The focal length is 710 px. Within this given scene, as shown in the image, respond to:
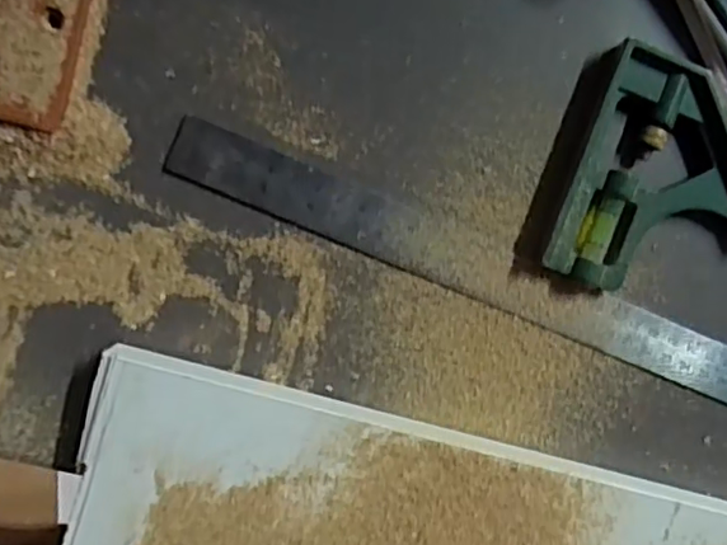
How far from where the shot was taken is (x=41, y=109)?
11.78 inches

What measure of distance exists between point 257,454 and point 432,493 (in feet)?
0.242

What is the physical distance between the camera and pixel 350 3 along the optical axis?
0.989 feet

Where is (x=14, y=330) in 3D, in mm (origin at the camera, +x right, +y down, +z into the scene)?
(-138, 24, 317)

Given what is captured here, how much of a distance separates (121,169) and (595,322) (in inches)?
8.30

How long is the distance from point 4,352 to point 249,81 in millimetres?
149

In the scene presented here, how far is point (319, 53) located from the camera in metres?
0.304

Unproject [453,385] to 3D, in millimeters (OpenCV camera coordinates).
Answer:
(41, 50, 313)

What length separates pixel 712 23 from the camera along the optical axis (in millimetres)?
287

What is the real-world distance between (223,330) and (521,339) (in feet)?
0.423

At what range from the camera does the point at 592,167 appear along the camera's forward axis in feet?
0.955

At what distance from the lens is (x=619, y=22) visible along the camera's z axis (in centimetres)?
29.6

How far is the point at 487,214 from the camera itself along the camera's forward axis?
30.6 cm

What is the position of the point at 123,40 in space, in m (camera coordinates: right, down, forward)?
(-0.094, -0.094, 0.306)

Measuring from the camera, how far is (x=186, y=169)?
0.308m

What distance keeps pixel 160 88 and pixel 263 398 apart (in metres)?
0.133

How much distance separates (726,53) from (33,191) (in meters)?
0.297

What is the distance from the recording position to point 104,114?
1.009 feet
